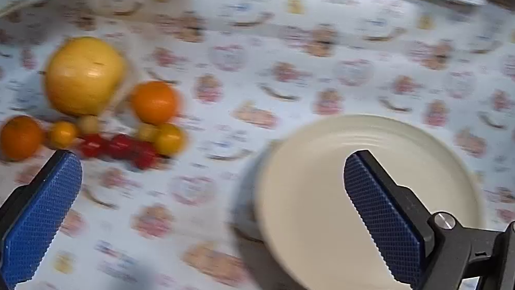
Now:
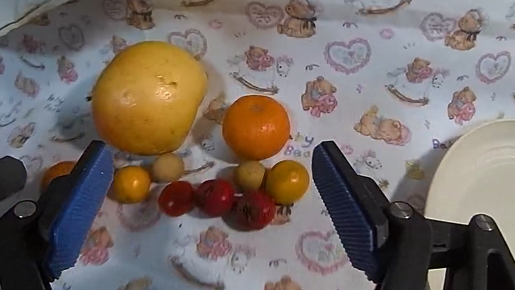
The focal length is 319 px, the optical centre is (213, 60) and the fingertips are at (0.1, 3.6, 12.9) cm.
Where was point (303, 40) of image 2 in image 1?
[194, 44]
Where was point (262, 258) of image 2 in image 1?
[145, 190]
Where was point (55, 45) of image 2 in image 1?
[21, 39]
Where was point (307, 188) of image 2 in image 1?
[182, 145]
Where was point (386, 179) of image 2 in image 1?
[252, 150]
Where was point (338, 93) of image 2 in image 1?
[221, 87]
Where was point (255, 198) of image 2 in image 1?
[142, 146]
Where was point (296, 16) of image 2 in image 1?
[189, 26]
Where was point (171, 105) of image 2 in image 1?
[95, 79]
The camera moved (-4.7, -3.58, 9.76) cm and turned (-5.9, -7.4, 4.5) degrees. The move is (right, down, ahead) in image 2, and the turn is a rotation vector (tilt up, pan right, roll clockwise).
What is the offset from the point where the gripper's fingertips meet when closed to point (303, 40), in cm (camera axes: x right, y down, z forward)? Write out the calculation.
Match in image 1: (194, 44)
Lens distortion: small
Without the rotation = (194, 44) rotated by (5.9, 7.4, -4.5) degrees = (233, 11)
Shift in x = 233 - 303 = -70 px
Pixels from centre = 233 - 213 = 20 px
Depth = (focal length * move right - pixels from centre * move ahead) / shift = (319 * (-4.7) - 20 * 9.76) / (-70) = (-1499.3 - 195.2) / (-70) = -1694.5 / (-70) = 24.2 cm
Right of the camera = (x - centre x) * depth / focal length = (303 - 213) * 24.2 / 319 = 6.8 cm
Down from the camera = (y - centre y) * depth / focal length = (40 - 60) * 24.2 / 319 = -1.5 cm
From the fingertips = (right, down, depth) - fingertips = (6.8, -1.5, 24.2) - (0.1, 3.6, 12.9) = (6.7, -5.1, 11.3) cm
Between the fingers? no
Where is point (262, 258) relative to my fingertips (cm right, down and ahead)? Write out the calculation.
Match in image 1: (145, 190)
Lens distortion: too large to triangulate
Depth by eye: about 16.9 cm
Right of the camera: about 3.0 cm
Down from the camera: about 12.3 cm
From the fingertips = (right, down, depth) - fingertips = (3.0, 12.3, 16.9) - (0.1, 3.6, 12.9) = (2.9, 8.7, 4.0) cm
Between the fingers? no
